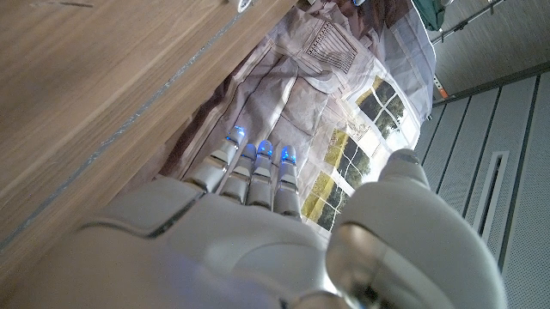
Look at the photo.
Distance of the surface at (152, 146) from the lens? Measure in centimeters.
About 47.2 centimeters
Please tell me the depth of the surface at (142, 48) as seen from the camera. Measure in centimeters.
About 21.7 centimeters
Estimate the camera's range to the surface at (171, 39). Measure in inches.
About 9.9 inches
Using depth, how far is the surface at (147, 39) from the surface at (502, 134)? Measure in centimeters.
About 208.7 centimeters
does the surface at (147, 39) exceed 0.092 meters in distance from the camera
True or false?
True
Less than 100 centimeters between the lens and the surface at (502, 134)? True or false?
False
